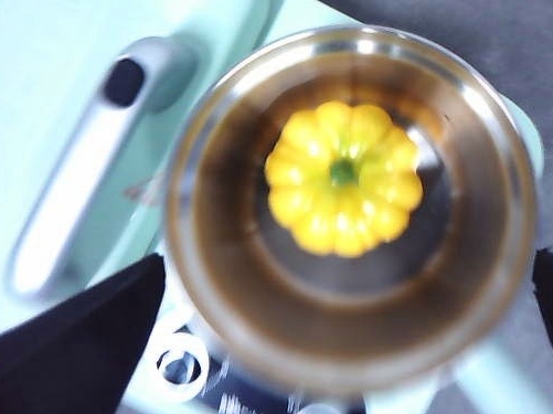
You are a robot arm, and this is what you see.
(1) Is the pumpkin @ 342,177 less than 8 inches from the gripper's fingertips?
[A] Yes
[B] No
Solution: A
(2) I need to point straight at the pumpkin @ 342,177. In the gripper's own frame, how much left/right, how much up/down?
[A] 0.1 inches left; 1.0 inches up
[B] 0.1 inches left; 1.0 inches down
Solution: B
